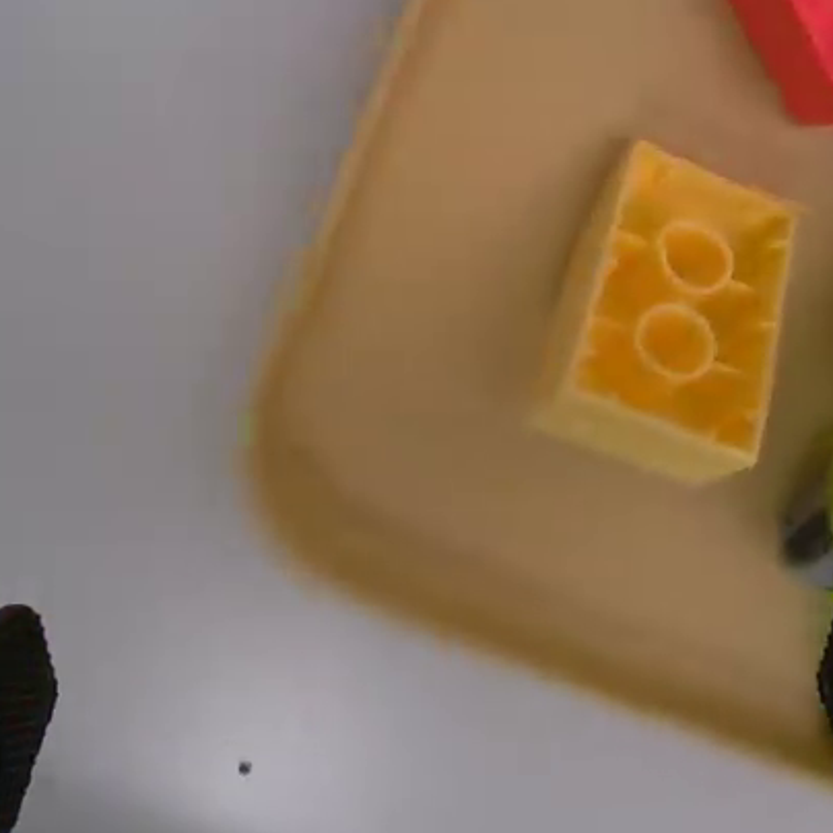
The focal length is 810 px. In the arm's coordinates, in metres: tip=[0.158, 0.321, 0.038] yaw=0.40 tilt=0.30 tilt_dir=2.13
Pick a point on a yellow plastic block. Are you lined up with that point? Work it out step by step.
Yellow plastic block: pixel (669, 320)
Spot straight below the gripper: (456, 467)
Error right in the image ~ 0.037 m
Error up in the image ~ 0.033 m
Image right, in the arm's axes = (cos(yaw), sin(yaw)) = (cos(0.40), sin(0.40)) = (0.921, 0.389)
Image up, in the arm's axes = (-sin(yaw), cos(yaw)) = (-0.389, 0.921)
Move = error right * image right + error up * image up = 0.037 * (0.921, 0.389) + 0.033 * (-0.389, 0.921) = (0.021, 0.045) m
Target = tip + move = (0.158, 0.321) + (0.021, 0.045) = (0.179, 0.366) m
Distance to move = sqrt(0.021**2 + 0.045**2) = 0.050 m
Lined up (within 0.02 m)? 0.050 >= 0.02, so no
